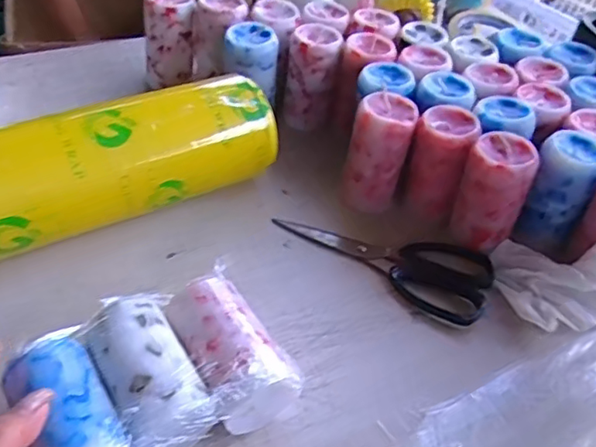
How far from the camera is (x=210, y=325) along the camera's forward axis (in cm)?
36.6

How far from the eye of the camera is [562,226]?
1.577 ft

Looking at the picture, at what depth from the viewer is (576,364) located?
1.392 feet

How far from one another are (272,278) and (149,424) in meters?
0.17

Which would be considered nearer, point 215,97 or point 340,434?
point 340,434

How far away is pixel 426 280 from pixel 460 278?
2.7 centimetres

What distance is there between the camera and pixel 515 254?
1.580ft

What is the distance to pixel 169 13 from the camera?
0.58 m

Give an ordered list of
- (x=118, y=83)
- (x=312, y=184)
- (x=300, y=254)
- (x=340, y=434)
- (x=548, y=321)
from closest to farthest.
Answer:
(x=340, y=434) < (x=548, y=321) < (x=300, y=254) < (x=312, y=184) < (x=118, y=83)

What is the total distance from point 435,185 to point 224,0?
0.947 ft

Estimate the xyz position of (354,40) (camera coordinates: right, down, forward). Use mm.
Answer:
(55, -177, 570)

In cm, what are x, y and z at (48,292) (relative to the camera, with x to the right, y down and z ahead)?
(-18.8, 5.2, 44.3)

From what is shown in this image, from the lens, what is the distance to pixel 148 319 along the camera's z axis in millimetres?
366

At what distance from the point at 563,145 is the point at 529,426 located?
0.701 feet

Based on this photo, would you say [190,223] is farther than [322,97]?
No

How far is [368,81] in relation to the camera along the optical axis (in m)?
0.52

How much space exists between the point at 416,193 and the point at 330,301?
0.420 feet

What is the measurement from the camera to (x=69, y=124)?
1.402 feet

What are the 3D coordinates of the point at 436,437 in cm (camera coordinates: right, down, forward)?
(8.8, 13.7, 37.7)

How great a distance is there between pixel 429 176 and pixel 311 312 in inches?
6.02

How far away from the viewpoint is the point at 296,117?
59.9 cm

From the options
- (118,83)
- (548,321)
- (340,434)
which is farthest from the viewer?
(118,83)

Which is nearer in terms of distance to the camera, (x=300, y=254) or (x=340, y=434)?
(x=340, y=434)
